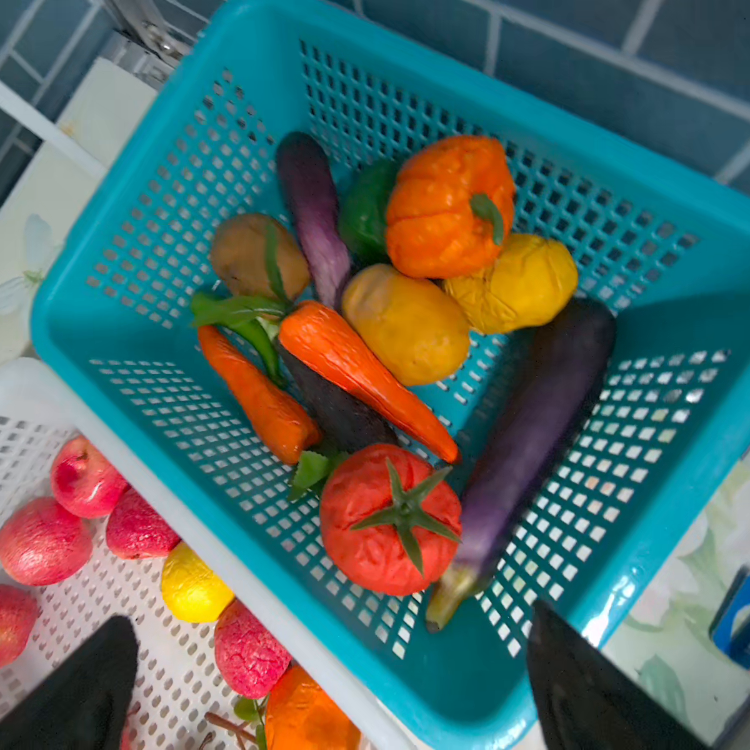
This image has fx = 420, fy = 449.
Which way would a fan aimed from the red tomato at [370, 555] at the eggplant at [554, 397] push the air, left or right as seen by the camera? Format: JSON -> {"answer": "right"}
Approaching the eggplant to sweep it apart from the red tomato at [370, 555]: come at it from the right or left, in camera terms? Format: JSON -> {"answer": "left"}
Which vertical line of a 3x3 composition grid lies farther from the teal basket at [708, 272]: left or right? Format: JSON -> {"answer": "left"}
